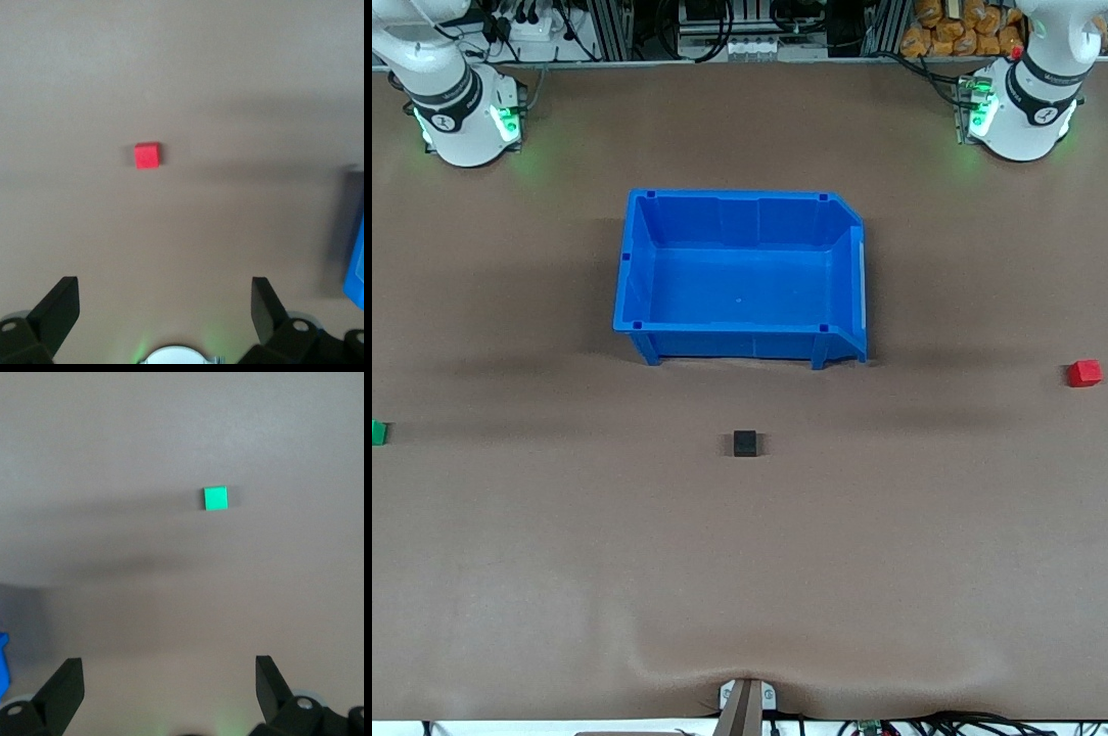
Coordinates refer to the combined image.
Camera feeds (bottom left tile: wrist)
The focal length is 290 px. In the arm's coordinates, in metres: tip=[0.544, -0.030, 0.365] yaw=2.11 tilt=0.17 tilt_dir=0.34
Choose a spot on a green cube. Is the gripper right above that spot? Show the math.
Green cube: at (215, 498)
Spot straight below the gripper: (187, 529)
Gap right in the picture: about 0.047 m
Gap up in the picture: about 0.057 m
Picture right, in the arm's axes = (cos(yaw), sin(yaw)) = (cos(2.11), sin(2.11)) = (-0.513, 0.858)
Picture up, in the arm's axes = (-sin(yaw), cos(yaw)) = (-0.858, -0.513)
Move = gap right * picture right + gap up * picture up = 0.047 * (-0.513, 0.858) + 0.057 * (-0.858, -0.513) = (-0.073, 0.011) m
New position = tip + move = (0.544, -0.030) + (-0.073, 0.011) = (0.471, -0.019) m
Distance to move = sqrt((-0.073)^2 + 0.011^2) = 0.074 m
Lined up (within 0.02 m)? 0.074 >= 0.02, so no
